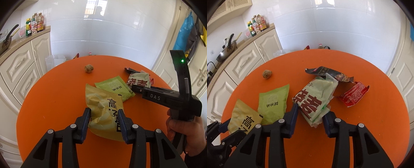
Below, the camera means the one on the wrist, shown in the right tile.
Quick one: depth of the white packet located at 314,99 (inches)?
4.2 in
how far away is the round orange worktop located at 355,122 from the point at 339,74
I need it in inches.
3.7 in
Which sits closer to the camera, the round orange worktop located at 355,122 or the point at 339,74, in this frame?
The round orange worktop located at 355,122
nearer the camera? the point at 287,140 or the point at 307,35
The point at 287,140
Judging by depth only, is the point at 351,43 nearer to the viewer than the point at 287,39?
Yes
What's the depth to the point at 289,149 (inches)?
3.5 in
I'd like to know the distance between the white packet located at 314,99 and the point at 351,43. I need it in inches.
39.0 in
Report the depth value at the point at 276,41. I need it in inches.
35.8 in
